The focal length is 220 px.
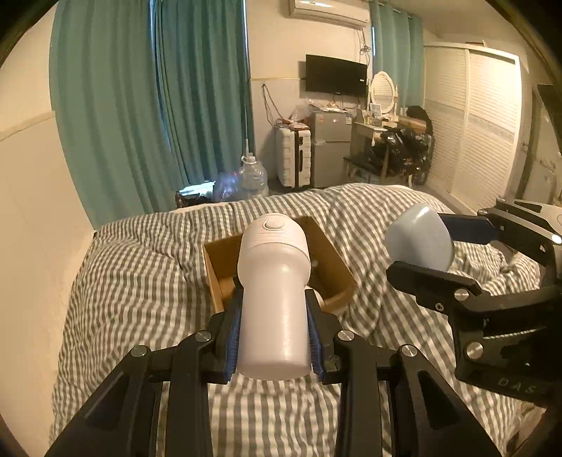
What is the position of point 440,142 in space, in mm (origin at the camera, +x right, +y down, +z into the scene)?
(2108, -1233, 1900)

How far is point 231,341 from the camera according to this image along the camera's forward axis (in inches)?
3.08

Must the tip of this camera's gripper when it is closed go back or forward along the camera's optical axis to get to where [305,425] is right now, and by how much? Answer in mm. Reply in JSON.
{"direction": "forward", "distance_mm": 96}

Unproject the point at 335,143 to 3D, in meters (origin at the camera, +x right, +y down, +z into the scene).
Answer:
(0.614, -0.947, 1.904)

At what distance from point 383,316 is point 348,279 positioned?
0.095 meters

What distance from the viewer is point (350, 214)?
52.0 cm

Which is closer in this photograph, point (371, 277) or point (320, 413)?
point (320, 413)

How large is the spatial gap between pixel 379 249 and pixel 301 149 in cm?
166.4

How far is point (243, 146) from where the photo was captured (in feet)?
7.236

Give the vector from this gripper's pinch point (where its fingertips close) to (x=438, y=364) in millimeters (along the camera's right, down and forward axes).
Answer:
(224, 132, 60)

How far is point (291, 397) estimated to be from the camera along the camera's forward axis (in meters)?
0.257

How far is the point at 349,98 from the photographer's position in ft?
6.334

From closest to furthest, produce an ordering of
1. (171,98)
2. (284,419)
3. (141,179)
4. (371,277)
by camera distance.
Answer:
(284,419), (371,277), (141,179), (171,98)

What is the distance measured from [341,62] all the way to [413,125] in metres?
1.039

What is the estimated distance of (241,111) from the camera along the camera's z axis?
1.988m

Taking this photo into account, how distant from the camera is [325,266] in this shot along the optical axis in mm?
406

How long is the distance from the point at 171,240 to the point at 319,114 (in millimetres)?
1784

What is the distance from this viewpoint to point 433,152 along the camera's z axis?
6.727ft

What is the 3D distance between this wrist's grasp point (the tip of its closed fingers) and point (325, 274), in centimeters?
30.1

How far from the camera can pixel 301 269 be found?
11.2 cm

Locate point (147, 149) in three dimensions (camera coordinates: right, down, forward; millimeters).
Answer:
(-1010, -727, 1414)

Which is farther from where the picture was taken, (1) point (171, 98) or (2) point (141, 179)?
(1) point (171, 98)

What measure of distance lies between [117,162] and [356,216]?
1.308 meters

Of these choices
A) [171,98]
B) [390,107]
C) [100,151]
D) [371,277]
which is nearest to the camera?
[371,277]

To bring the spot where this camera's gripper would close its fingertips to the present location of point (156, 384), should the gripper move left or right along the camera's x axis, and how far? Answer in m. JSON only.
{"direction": "left", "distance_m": 0.043}

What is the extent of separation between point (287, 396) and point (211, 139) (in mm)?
2357

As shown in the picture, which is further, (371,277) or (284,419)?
(371,277)
